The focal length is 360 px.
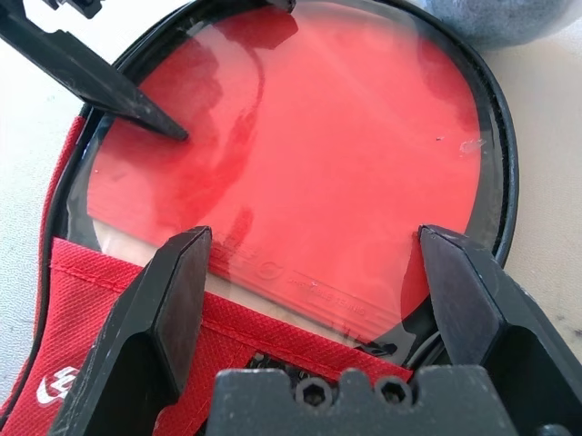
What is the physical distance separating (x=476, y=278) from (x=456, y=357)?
2.2cm

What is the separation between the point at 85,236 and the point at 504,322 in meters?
0.139

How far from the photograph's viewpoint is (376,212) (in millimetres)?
141

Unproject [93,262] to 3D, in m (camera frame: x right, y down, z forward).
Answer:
(-0.067, 0.015, 0.122)

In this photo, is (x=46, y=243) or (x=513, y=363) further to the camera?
(x=46, y=243)

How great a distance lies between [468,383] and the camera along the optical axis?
61 millimetres

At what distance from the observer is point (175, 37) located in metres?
0.174

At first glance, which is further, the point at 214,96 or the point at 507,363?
the point at 214,96

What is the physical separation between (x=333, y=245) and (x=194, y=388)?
0.225ft

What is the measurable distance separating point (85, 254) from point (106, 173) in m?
0.040

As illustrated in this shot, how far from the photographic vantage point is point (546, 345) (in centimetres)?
7.0

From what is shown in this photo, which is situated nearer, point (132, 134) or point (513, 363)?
point (513, 363)

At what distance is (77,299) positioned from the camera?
11.8 cm

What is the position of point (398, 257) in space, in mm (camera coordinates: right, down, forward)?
(42, 15, 134)

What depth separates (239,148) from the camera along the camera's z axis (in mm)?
152

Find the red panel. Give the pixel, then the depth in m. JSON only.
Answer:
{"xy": [318, 173], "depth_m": 0.147}

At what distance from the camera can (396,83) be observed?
6.40 inches

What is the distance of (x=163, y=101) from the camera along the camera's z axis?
0.531ft
